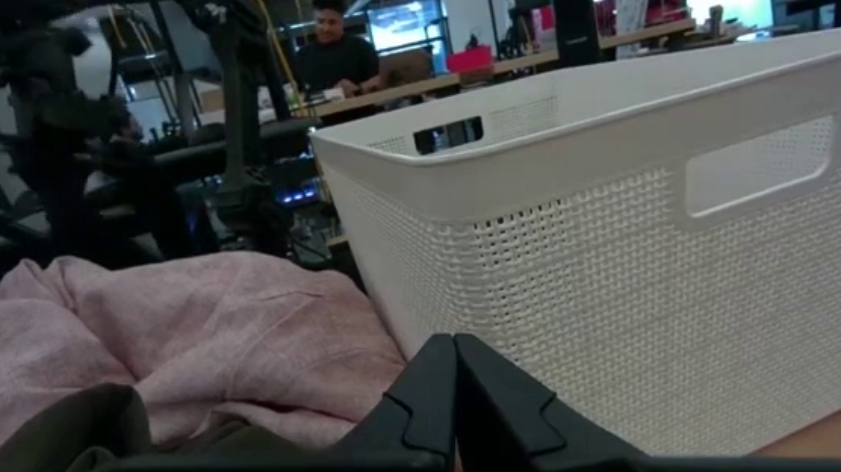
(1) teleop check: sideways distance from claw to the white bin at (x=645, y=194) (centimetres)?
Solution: 8.2 to the right
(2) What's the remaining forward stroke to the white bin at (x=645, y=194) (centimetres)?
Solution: 9.2
